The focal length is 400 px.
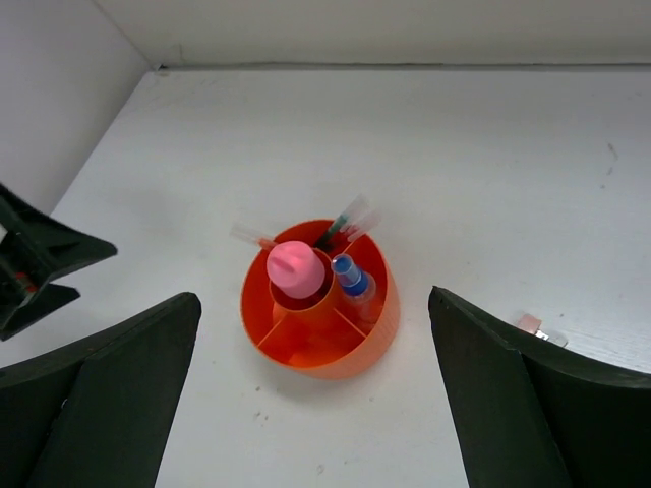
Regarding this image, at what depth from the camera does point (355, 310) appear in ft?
1.14

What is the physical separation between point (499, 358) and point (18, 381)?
94mm

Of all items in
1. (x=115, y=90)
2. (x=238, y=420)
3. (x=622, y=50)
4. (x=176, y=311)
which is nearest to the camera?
(x=176, y=311)

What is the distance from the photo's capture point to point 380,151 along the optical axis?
0.54 m

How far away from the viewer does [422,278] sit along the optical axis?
1.453ft

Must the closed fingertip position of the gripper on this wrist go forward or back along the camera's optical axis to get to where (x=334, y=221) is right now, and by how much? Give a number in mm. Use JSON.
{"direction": "forward", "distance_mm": 250}

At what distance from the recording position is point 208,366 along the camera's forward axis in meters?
0.48

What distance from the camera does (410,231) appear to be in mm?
473

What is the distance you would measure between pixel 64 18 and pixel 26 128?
0.21 meters

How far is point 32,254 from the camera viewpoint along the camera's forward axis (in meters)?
0.33

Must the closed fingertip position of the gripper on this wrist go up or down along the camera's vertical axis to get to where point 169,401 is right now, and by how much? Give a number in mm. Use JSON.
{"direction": "down", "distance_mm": 28}

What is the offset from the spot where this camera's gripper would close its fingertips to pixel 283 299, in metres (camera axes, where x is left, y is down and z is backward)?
(0.034, 0.027, -0.205)

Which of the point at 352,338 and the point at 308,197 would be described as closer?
the point at 352,338

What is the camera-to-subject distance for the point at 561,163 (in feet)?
1.48

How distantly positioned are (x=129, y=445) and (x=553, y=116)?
21.33 inches

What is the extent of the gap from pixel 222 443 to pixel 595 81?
60.7cm

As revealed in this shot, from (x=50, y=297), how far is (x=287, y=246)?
28.3cm

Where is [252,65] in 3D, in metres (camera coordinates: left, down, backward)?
(0.137, -0.331, -0.731)

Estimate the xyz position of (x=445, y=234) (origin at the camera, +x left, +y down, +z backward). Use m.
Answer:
(-0.134, -0.014, -0.458)

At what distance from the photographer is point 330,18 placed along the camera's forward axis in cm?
59.5

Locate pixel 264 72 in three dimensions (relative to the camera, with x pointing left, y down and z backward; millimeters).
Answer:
(109, -305, -700)

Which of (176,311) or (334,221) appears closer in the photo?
(176,311)

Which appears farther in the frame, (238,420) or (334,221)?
(238,420)

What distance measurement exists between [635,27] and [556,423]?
577 mm

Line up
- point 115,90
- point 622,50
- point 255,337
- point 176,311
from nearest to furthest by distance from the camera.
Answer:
point 176,311, point 255,337, point 622,50, point 115,90

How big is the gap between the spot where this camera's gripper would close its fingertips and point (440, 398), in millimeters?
290

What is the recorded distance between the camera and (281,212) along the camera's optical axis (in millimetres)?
547
